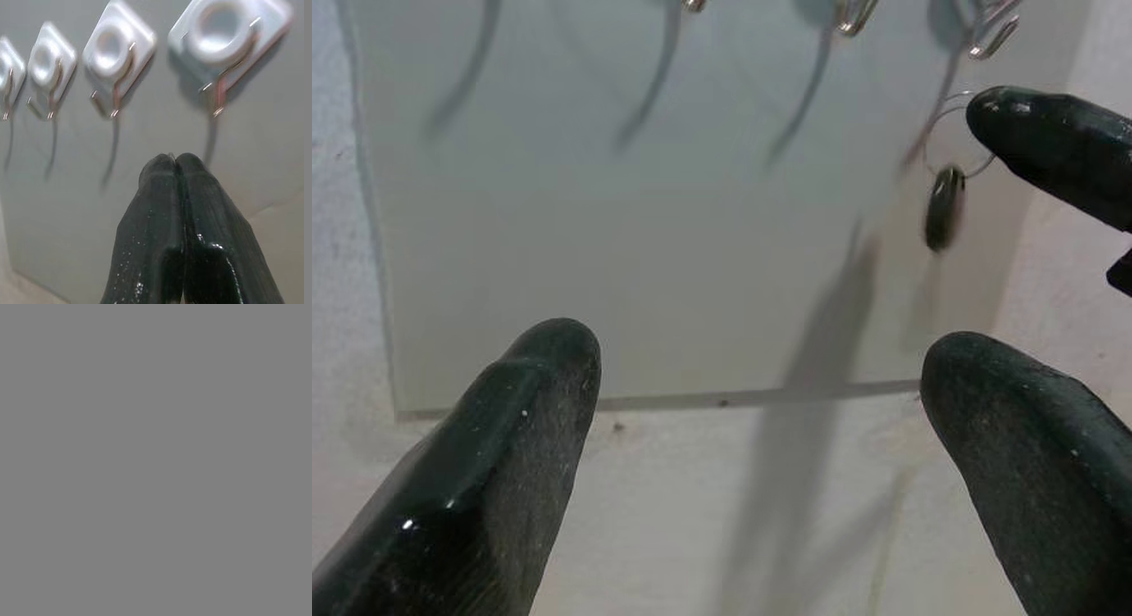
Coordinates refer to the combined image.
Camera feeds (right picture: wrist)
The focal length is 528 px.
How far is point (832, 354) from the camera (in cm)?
27.0
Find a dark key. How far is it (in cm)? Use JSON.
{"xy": [942, 206], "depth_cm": 25.2}
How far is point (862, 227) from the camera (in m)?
0.245
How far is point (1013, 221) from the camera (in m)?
0.268
